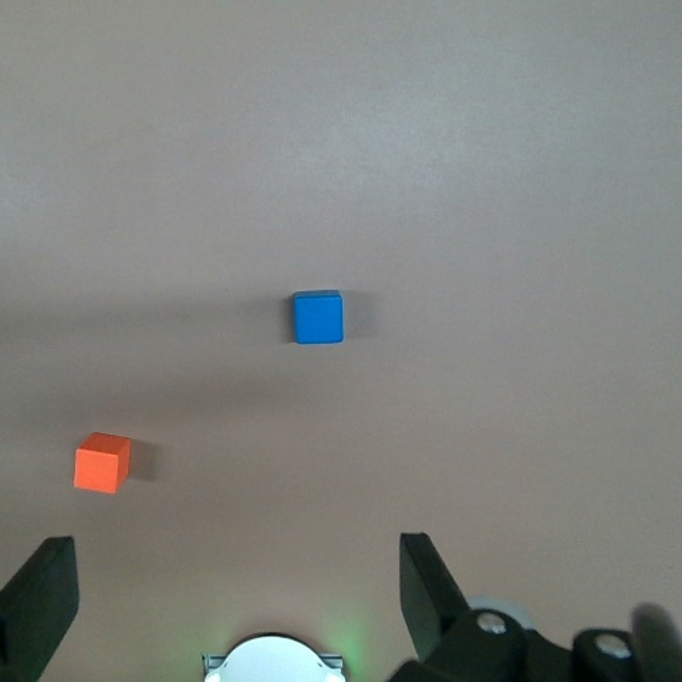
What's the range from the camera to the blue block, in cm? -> 57.1
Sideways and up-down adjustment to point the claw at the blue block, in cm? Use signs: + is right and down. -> [5.9, -4.7]
